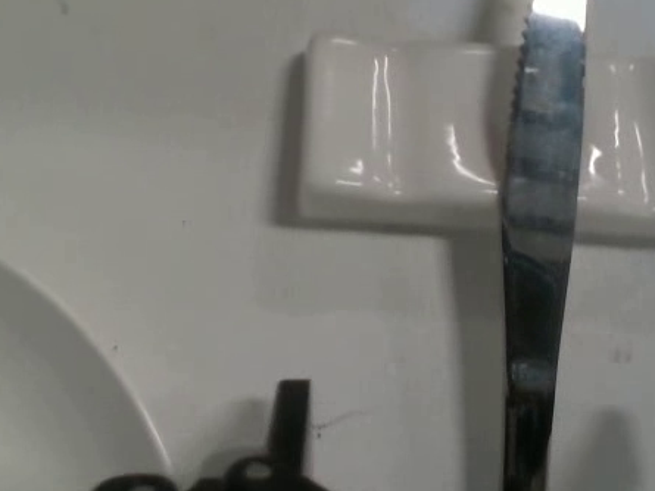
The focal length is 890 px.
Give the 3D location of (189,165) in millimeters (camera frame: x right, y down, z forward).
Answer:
(-34, -19, 217)

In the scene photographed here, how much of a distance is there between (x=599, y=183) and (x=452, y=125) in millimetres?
37

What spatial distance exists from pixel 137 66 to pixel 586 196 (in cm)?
11.2

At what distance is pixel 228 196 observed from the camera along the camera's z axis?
0.216m

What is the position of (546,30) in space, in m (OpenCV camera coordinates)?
(0.052, -0.052, 0.214)

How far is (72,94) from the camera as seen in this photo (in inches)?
8.53

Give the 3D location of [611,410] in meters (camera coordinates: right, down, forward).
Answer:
(0.069, 0.040, 0.217)

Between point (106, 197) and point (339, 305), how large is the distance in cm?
6.1

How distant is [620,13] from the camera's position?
0.236 metres

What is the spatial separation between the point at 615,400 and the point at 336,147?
0.303ft

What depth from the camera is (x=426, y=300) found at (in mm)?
217

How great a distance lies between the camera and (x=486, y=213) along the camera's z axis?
8.20 inches

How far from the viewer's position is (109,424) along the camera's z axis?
18.5 centimetres

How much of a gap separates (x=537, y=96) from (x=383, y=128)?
3.7 centimetres

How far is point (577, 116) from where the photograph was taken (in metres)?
0.207

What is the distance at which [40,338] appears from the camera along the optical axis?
7.39 inches

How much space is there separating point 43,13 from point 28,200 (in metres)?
0.047

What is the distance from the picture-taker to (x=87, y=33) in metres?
0.220
